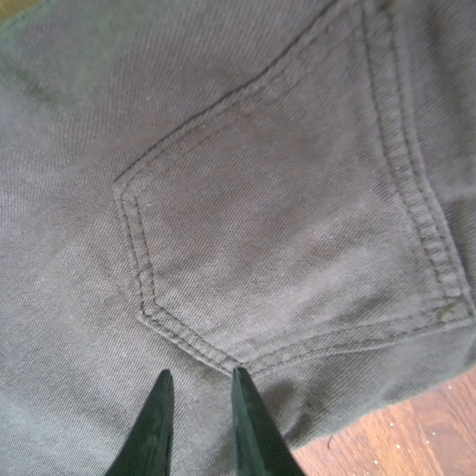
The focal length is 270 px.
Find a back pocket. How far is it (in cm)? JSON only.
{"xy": [294, 253], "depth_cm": 12.1}
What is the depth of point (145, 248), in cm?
12.7
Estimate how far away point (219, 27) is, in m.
0.101
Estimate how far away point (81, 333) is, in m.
0.137
